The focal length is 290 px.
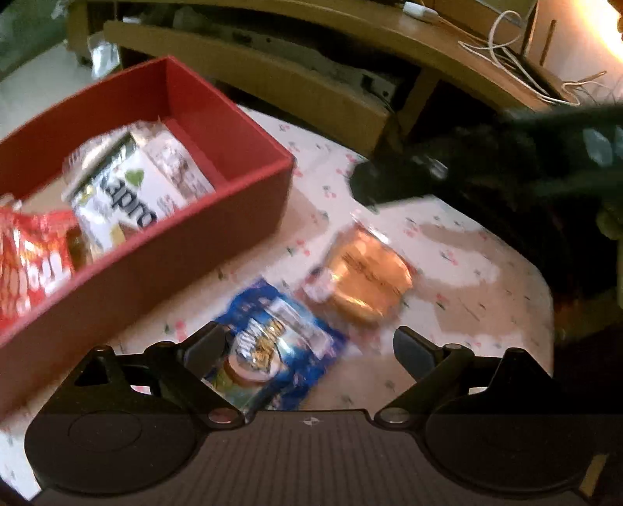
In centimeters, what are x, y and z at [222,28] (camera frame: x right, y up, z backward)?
(-12.9, 34.0, -30.1)

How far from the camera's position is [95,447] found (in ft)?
0.127

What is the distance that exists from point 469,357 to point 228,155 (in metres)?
0.192

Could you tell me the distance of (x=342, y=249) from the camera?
17.6cm

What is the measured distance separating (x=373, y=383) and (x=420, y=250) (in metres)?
0.116

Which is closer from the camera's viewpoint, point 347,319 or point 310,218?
point 347,319

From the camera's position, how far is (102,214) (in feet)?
0.428

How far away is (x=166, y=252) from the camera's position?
0.412 feet

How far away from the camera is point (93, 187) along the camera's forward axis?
0.127 m

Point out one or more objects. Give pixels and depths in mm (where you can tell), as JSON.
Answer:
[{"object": "white pack", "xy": [129, 191], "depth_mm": 136}, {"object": "red box", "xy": [218, 218], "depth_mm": 135}, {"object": "orange clear-wrapped pack", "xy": [366, 280]}, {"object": "blue pack", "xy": [273, 350]}]

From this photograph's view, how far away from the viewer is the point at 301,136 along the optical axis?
0.268 meters

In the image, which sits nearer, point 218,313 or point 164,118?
point 218,313

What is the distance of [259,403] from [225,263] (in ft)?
0.305

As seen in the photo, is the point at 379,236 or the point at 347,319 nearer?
the point at 347,319

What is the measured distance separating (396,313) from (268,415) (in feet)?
0.494

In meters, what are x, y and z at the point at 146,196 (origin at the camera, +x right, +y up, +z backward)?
(-0.093, 0.038, -0.141)

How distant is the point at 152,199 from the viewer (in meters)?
0.143

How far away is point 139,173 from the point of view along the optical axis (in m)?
0.138
